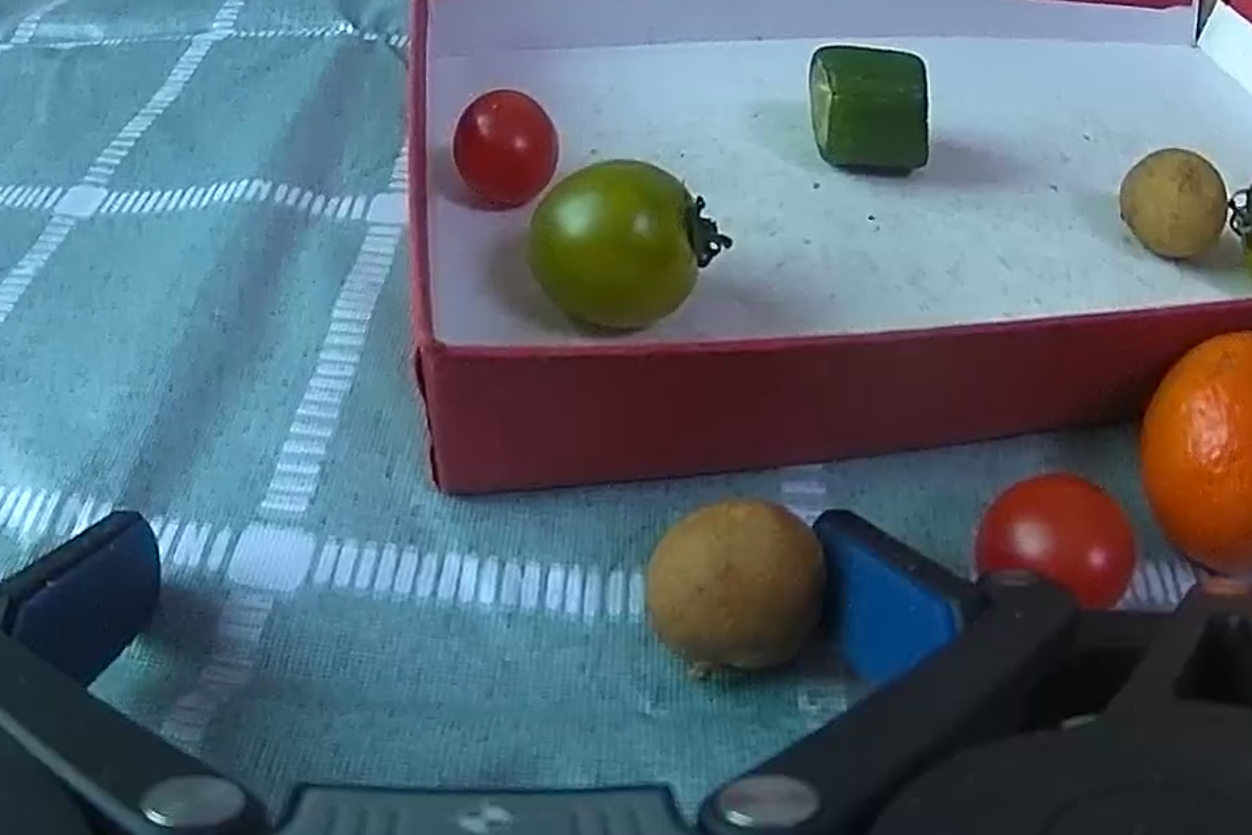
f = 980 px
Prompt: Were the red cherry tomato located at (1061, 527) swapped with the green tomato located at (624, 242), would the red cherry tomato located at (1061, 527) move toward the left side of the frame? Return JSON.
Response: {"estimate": "yes"}

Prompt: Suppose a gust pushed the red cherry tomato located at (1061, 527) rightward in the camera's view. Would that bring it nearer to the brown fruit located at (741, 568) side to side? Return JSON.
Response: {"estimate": "no"}

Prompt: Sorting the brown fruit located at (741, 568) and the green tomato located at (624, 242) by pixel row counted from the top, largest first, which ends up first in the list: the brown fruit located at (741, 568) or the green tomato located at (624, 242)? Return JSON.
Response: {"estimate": "the brown fruit"}

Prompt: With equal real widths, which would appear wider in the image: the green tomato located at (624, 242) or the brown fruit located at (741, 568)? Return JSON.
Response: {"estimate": "the brown fruit"}

